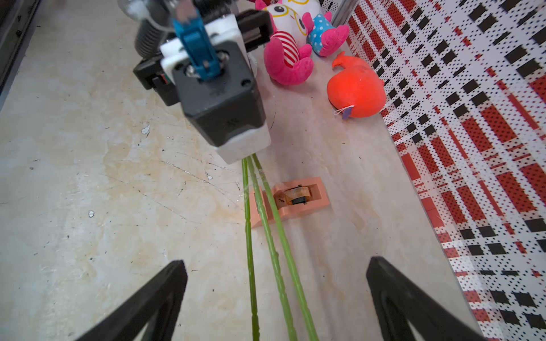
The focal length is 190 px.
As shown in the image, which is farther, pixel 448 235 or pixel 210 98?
pixel 448 235

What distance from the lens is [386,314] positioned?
84 mm

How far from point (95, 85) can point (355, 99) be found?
0.47m

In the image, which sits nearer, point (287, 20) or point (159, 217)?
point (159, 217)

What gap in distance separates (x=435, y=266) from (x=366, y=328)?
0.689 feet

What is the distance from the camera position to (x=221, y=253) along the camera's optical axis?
0.870 feet

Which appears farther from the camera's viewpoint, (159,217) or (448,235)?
(448,235)

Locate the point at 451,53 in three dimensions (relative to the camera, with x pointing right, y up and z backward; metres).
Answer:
(0.385, 0.232, -0.416)

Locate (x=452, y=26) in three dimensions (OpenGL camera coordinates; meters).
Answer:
(0.384, 0.284, -0.411)

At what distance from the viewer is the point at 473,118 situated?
1.270 feet

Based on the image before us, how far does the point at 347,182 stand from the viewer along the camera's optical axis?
1.299 ft

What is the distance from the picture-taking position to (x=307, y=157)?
15.27 inches

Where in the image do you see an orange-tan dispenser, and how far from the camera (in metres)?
(315, 197), 0.298 metres

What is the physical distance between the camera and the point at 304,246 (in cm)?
31.0

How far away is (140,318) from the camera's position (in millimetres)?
68

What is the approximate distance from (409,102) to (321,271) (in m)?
0.47

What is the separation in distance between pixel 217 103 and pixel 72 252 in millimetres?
273

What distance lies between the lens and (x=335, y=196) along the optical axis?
37.1cm
